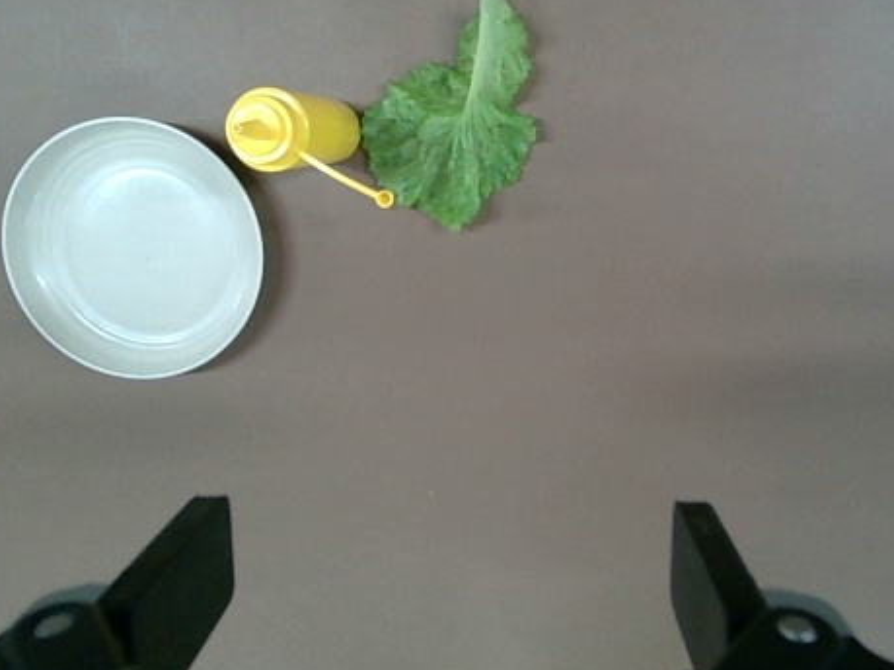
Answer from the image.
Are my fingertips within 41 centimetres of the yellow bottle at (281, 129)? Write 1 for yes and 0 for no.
1
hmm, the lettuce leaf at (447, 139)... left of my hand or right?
Left
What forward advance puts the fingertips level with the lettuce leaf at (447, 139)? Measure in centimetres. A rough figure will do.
40 centimetres
